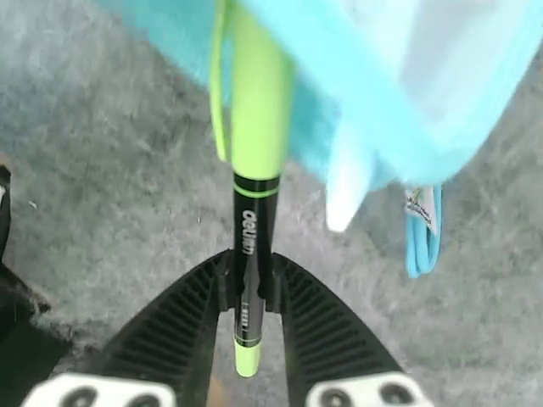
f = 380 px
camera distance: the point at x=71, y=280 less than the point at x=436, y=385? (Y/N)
Y
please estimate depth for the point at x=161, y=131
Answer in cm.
19.1
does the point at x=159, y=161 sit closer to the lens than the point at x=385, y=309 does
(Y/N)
Y
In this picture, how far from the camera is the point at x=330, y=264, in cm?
22.5
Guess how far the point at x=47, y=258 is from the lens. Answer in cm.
22.6
